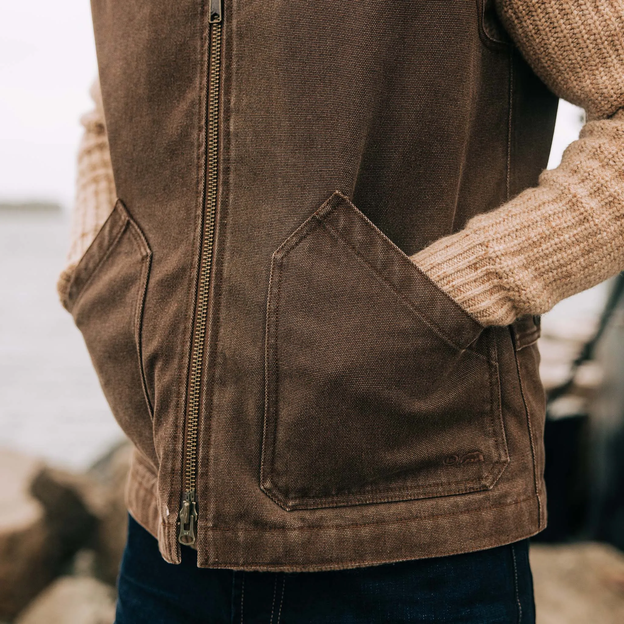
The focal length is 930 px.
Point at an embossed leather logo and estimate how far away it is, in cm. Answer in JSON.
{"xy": [464, 459], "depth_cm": 66.2}
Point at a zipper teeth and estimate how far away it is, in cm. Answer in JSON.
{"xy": [207, 261], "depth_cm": 66.8}
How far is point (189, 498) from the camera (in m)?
0.67
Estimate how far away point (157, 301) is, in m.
0.70
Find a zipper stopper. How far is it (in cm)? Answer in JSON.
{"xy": [188, 519], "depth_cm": 66.5}
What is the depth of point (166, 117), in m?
0.70
